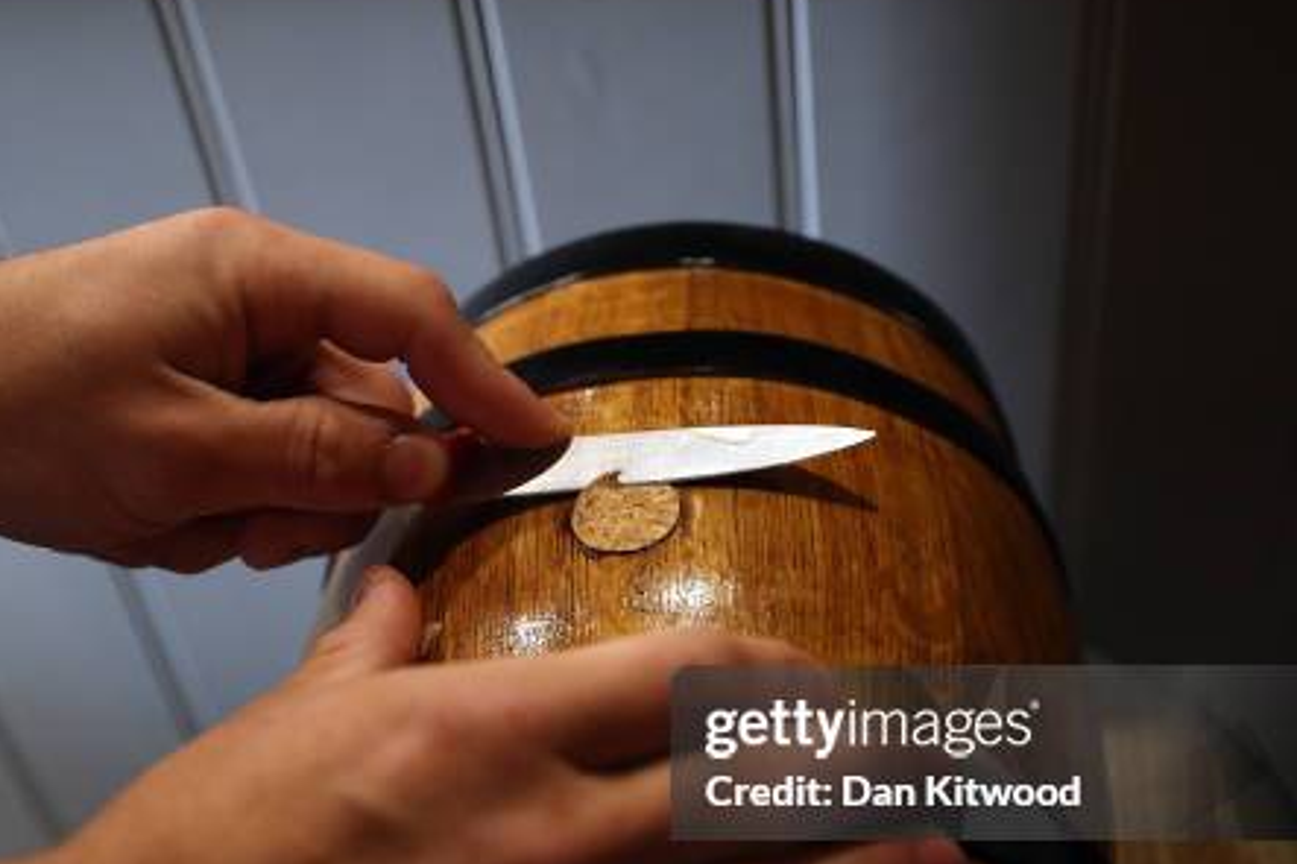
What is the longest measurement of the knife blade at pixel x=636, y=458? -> 4.1 inches
